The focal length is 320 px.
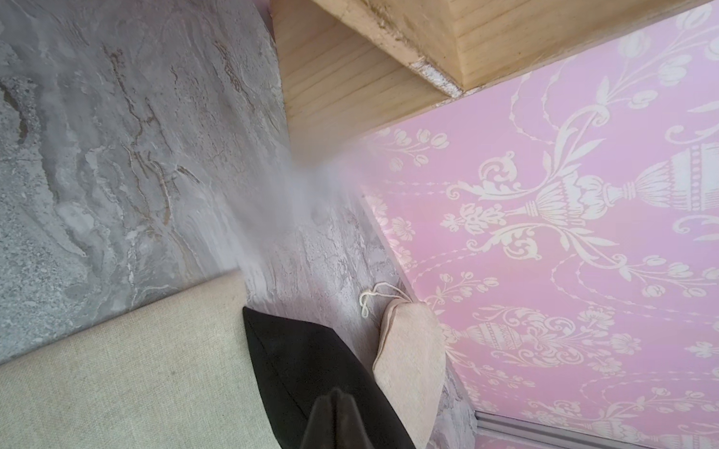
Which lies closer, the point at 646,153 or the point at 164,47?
the point at 164,47

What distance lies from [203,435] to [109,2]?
35.2cm

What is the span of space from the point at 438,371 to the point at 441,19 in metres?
0.448

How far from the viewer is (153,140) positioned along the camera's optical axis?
10.58 inches

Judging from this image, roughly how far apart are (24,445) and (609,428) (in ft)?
3.061

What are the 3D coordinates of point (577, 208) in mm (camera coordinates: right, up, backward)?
(285, 19, -449)

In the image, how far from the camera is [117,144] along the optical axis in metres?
0.245

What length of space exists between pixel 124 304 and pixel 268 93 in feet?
0.878

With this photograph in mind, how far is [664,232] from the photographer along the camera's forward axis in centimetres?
42.8

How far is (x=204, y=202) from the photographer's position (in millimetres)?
301

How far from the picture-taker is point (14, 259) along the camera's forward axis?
187 mm

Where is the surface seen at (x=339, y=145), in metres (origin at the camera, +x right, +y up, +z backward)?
(-0.024, 0.084, -0.370)

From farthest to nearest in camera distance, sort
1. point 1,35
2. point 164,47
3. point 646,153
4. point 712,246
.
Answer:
point 712,246, point 646,153, point 164,47, point 1,35

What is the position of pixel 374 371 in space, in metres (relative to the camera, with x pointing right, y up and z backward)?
(0.017, -0.168, -0.395)

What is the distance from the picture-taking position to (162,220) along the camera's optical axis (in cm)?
26.6

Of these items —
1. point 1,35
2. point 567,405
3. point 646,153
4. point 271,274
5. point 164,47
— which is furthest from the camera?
point 567,405

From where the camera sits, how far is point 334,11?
0.153 meters

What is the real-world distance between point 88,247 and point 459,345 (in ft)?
2.282

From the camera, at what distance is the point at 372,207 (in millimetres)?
576

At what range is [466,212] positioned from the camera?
1.684ft

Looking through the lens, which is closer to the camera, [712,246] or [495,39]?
[495,39]

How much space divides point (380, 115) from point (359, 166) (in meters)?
0.200

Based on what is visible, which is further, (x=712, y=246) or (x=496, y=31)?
(x=712, y=246)
